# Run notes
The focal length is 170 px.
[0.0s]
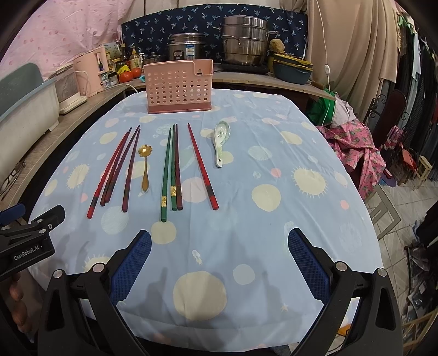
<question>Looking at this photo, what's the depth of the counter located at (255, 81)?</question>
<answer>0.684 meters</answer>
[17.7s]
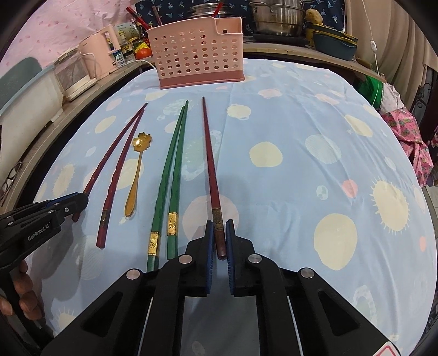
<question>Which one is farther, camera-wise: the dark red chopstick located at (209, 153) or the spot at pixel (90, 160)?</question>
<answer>The spot at pixel (90, 160)</answer>
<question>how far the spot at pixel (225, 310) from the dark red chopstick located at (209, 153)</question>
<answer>0.144 meters</answer>
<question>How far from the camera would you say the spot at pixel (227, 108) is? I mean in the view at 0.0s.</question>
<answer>0.464 meters</answer>
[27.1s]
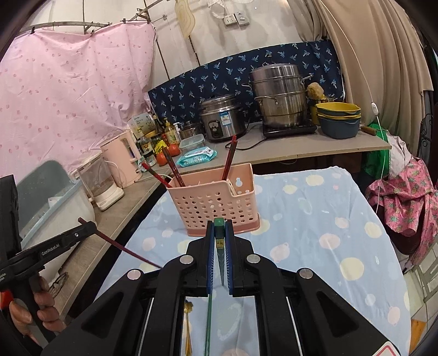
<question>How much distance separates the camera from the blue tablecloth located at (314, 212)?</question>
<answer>0.363 meters</answer>
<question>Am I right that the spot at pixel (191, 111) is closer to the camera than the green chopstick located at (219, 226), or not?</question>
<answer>No</answer>
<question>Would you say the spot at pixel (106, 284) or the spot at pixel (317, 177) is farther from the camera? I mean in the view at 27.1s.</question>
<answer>The spot at pixel (317, 177)</answer>
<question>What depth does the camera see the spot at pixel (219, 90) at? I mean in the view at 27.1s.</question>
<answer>1.081 meters</answer>
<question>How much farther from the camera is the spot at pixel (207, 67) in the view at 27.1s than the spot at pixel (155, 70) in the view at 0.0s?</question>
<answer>0.646 meters</answer>
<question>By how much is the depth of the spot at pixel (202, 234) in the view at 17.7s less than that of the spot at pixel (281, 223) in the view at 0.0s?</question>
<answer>0.084 meters</answer>
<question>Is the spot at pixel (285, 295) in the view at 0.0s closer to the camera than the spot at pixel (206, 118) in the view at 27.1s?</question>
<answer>Yes</answer>
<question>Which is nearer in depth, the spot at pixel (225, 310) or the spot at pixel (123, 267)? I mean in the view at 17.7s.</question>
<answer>The spot at pixel (225, 310)</answer>
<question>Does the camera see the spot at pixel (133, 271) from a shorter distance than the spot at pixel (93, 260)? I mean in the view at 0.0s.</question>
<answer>Yes</answer>
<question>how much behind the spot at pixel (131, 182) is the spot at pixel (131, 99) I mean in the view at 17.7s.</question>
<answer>0.146 meters</answer>
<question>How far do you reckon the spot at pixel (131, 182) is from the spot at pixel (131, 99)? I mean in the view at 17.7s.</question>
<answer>0.252 meters</answer>
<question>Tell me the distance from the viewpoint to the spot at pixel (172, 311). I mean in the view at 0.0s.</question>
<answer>0.128 meters</answer>
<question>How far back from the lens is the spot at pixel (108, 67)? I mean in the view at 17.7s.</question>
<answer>0.514 meters</answer>
